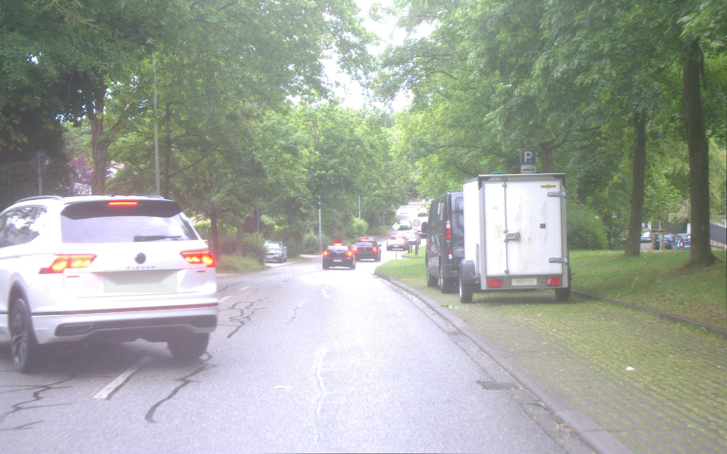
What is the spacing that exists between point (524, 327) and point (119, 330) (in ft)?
21.4

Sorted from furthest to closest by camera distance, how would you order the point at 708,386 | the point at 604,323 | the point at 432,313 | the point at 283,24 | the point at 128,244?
the point at 283,24 > the point at 432,313 > the point at 604,323 > the point at 128,244 > the point at 708,386

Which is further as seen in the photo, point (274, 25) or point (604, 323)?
point (274, 25)

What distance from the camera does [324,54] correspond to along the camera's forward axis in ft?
98.8

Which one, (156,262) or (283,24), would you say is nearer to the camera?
(156,262)

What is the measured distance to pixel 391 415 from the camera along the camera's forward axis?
9542 millimetres

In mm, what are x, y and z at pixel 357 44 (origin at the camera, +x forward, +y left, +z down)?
(34821, 102, -4751)

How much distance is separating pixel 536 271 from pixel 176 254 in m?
9.83

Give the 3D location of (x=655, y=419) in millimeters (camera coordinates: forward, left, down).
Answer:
(9132, -2074, 1376)

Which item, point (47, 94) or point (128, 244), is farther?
point (47, 94)

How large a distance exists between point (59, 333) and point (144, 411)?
216 centimetres

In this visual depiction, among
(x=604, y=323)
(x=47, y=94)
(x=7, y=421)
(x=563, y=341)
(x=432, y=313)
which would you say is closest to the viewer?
(x=7, y=421)

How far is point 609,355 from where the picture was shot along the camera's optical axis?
42.5ft

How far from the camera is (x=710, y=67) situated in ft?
71.1

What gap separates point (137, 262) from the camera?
1146 cm

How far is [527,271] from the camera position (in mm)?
20390

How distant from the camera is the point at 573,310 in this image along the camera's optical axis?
60.9 feet

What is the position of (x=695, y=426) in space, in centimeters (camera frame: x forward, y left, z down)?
(886, -228, 138)

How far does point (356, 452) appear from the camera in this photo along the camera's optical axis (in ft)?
26.4

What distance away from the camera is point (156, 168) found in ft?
186

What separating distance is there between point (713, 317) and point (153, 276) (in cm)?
730

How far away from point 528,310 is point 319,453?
11.5 m

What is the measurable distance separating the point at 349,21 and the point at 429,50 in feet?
39.6
